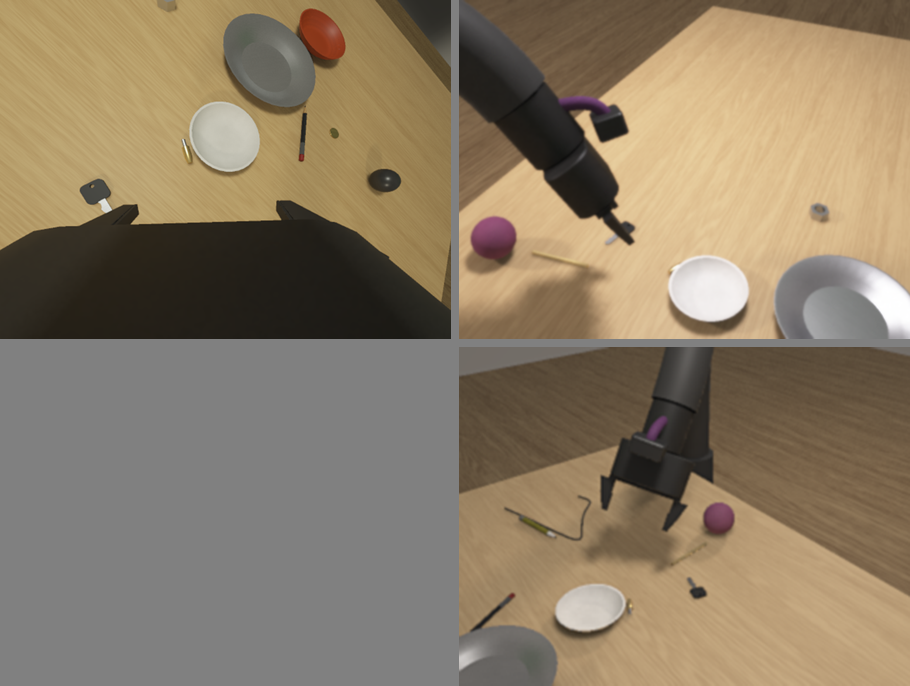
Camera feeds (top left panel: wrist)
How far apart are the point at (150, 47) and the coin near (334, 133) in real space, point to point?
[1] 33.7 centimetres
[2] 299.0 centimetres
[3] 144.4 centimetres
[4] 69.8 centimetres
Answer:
1
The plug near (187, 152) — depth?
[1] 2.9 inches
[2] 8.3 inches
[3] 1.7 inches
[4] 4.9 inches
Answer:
2
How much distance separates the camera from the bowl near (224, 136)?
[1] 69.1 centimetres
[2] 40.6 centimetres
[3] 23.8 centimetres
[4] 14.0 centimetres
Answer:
3
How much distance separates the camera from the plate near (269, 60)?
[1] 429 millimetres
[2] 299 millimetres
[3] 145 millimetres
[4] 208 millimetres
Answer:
2
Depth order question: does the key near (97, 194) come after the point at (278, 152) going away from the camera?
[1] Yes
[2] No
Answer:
2
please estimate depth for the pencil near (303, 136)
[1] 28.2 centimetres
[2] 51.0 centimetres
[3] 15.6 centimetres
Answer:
1
